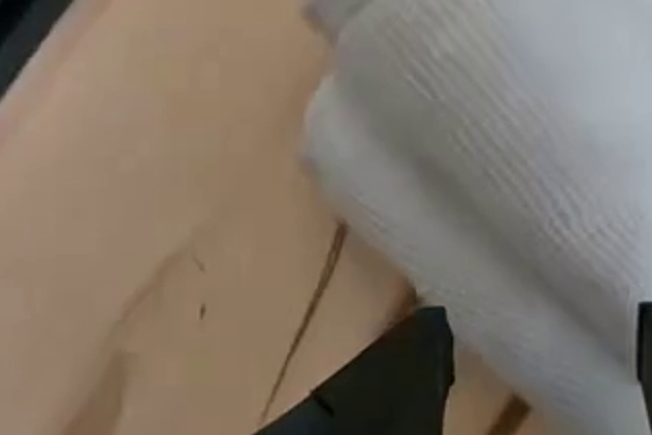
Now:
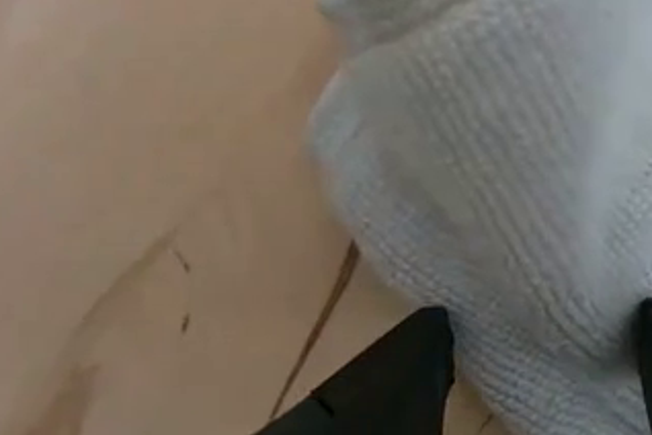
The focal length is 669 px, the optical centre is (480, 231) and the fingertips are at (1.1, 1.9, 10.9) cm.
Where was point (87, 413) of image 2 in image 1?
[127, 389]
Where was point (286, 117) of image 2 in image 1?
[280, 135]
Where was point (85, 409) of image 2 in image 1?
[125, 385]
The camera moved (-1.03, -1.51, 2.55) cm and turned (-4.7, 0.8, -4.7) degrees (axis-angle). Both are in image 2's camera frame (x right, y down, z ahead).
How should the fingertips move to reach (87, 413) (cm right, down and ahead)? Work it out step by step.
Same point in image 1: (127, 389)
Lens distortion: small
Without the rotation = (127, 389) rotated by (4.7, -0.8, 4.7) degrees = (111, 304)
Disparity in y = 304 − 413 = -109 px
Pixels from centre = 304 − 231 = 73 px
Depth = (focal length × move down − pixels from centre × move ahead) ÷ disparity = (669 × (-1.51) − 73 × 2.55) ÷ (-109) = (-1010.19 − 186.15) ÷ (-109) = -1196.34 ÷ (-109) = 11.0 cm
Right of the camera = (x − centre x) × depth ÷ focal length = (87 − 480) × 11.0 ÷ 669 = -6.5 cm
Down from the camera = (y − centre y) × depth ÷ focal length = (413 − 231) × 11.0 ÷ 669 = 3.0 cm
Offset = (right, down, depth) − fingertips = (-6.5, 3.0, 11.0) − (1.1, 1.9, 10.9) = (-7.6, 1.1, 0.1) cm
If I closed now, would that point be between the fingertips? no
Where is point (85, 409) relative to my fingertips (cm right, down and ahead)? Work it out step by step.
Same point in image 1: (125, 385)
Lens distortion: small
Without the rotation = (125, 385) rotated by (4.7, -0.8, 4.7) degrees = (109, 300)
Disparity in y = 300 − 409 = -109 px
Pixels from centre = 300 − 231 = 69 px
Depth = (focal length × move down − pixels from centre × move ahead) ÷ disparity = (669 × (-1.51) − 69 × 2.55) ÷ (-109) = (-1010.19 − 175.95) ÷ (-109) = -1186.14 ÷ (-109) = 10.9 cm
Right of the camera = (x − centre x) × depth ÷ focal length = (85 − 480) × 10.9 ÷ 669 = -6.4 cm
Down from the camera = (y − centre y) × depth ÷ focal length = (409 − 231) × 10.9 ÷ 669 = 2.9 cm
Offset = (right, down, depth) − fingertips = (-6.4, 2.9, 10.9) − (1.1, 1.9, 10.9) = (-7.5, 1.0, 0.0) cm
If I closed now, would that point be between the fingertips? no
